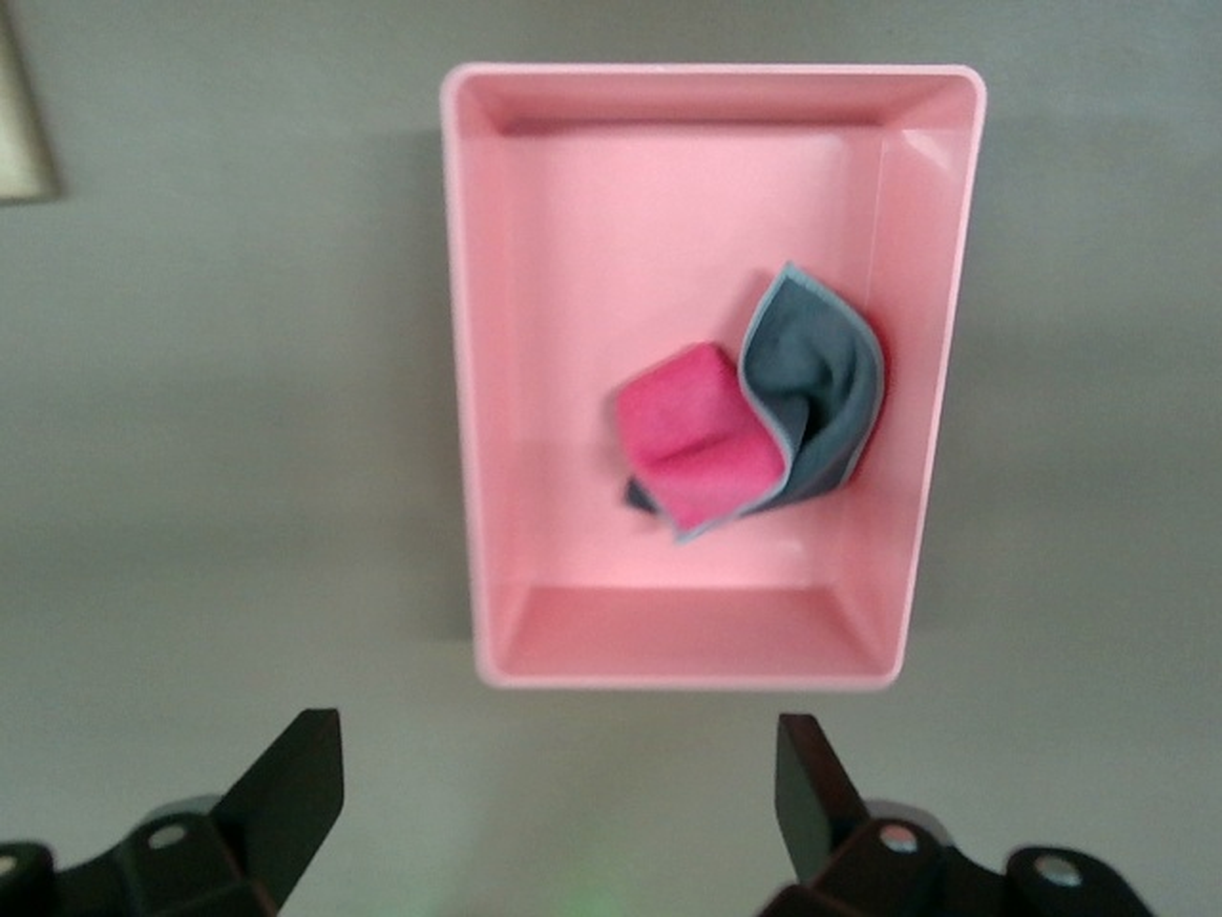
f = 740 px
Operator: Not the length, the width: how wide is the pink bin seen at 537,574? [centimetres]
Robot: 25 cm.
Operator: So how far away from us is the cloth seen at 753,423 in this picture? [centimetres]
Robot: 45 cm.
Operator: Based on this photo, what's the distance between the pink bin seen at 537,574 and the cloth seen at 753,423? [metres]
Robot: 0.18 m.
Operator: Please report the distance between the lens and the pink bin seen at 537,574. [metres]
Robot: 0.51 m.
